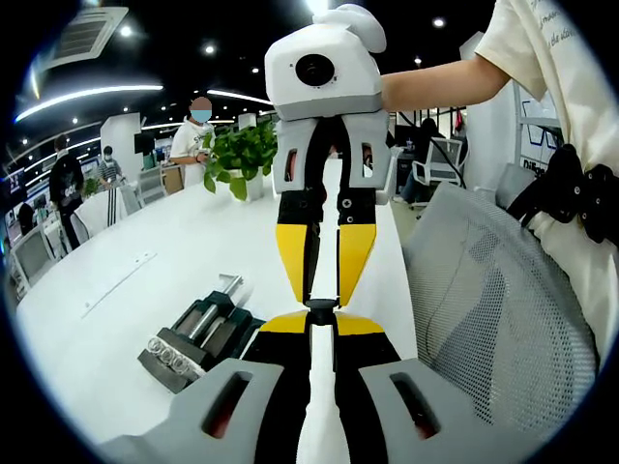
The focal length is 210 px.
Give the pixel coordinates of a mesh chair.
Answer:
(493, 320)

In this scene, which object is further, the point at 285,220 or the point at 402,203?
the point at 402,203

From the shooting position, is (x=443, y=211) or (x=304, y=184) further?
(x=443, y=211)

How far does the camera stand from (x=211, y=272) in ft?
1.149

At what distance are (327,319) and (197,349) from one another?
0.505 feet

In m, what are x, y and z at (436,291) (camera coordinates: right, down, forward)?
(0.180, 0.100, 0.258)

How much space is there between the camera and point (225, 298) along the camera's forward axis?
232 mm

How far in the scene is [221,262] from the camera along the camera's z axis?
14.93 inches

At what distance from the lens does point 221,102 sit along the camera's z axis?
15.420 feet

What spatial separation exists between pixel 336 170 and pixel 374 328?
3.964 ft

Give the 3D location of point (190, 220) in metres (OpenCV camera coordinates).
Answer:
(-0.433, -0.014, 0.605)

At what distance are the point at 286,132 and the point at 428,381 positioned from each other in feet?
0.536

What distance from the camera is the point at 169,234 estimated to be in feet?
1.674

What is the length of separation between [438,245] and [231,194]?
2.690 feet

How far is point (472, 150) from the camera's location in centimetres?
174.3

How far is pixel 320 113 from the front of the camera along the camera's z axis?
5.08 inches

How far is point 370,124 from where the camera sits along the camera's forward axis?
123 mm
